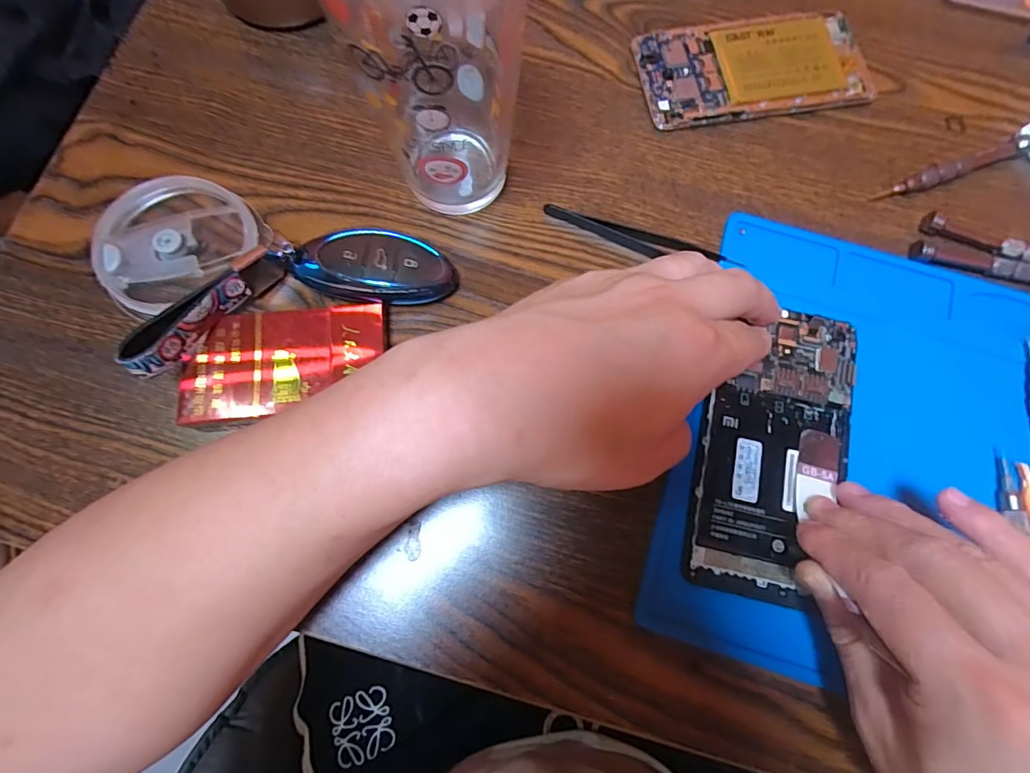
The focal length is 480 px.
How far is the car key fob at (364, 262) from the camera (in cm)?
25.2
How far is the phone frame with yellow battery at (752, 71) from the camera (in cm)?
29.8
